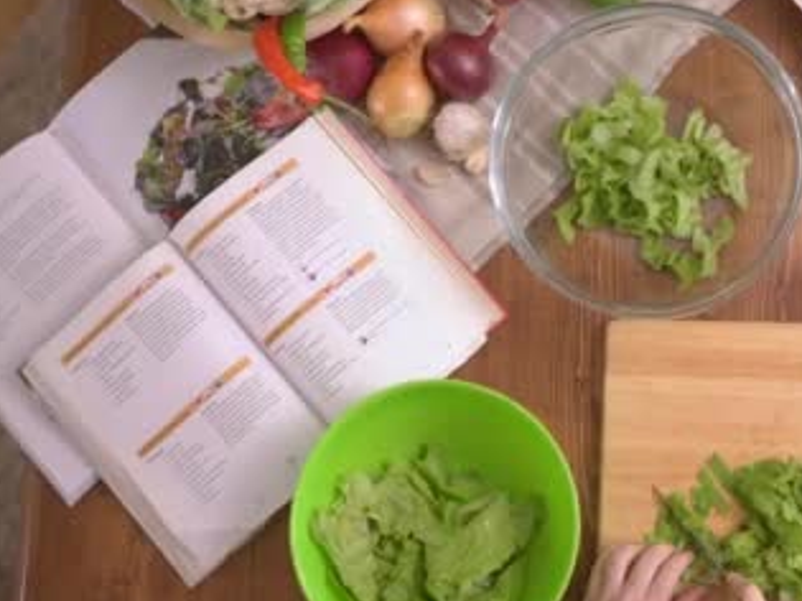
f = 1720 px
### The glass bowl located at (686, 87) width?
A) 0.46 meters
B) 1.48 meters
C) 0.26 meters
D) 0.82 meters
C)

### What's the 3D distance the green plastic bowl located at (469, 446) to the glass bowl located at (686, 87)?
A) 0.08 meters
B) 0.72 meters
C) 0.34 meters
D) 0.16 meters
C)

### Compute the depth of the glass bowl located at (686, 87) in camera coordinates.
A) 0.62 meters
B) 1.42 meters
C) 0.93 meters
B)

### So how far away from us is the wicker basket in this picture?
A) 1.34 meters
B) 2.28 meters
A)

